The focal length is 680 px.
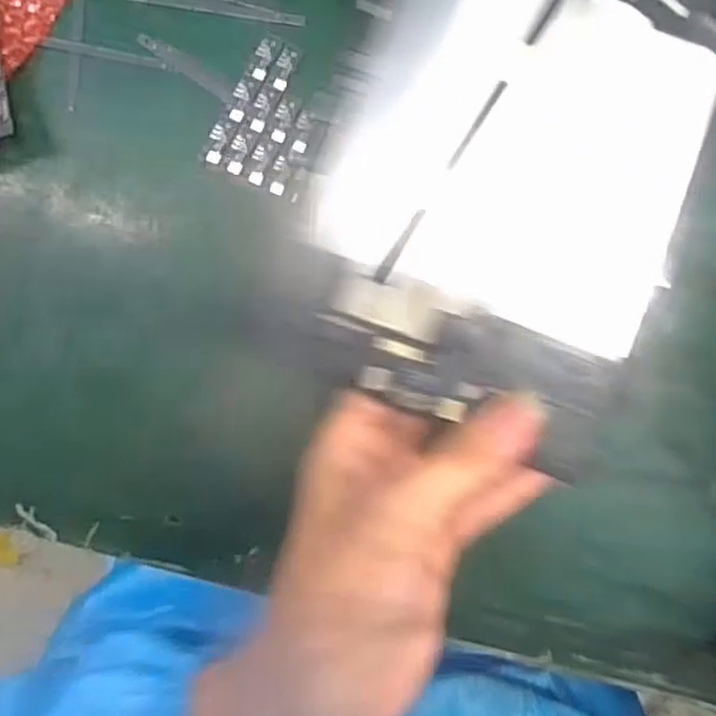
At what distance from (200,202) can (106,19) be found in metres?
0.110

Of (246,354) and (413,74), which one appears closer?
(413,74)

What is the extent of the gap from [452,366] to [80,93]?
24.1 centimetres

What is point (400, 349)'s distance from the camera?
27.2 centimetres

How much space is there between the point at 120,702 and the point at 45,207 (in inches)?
8.65

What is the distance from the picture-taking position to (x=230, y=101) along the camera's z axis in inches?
13.42

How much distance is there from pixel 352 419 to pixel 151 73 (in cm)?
20.8

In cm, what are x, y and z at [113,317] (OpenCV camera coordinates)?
(-12.2, -2.6, 35.8)

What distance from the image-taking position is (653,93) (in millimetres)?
256

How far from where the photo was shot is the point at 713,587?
35.4 cm

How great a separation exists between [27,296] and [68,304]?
0.020 meters

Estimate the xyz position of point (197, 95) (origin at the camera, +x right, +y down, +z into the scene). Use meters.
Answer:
(-0.083, -0.140, 0.342)

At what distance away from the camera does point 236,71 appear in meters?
0.339

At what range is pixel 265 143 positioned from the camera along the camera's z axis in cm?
34.3

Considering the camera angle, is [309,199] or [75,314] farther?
[75,314]

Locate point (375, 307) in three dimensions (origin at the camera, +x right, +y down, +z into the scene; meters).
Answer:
(0.008, -0.023, 0.272)

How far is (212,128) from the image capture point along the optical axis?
343mm

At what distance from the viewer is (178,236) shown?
1.155ft

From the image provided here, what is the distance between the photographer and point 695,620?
0.356 metres

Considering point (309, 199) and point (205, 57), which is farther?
point (205, 57)

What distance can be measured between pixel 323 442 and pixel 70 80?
228 millimetres
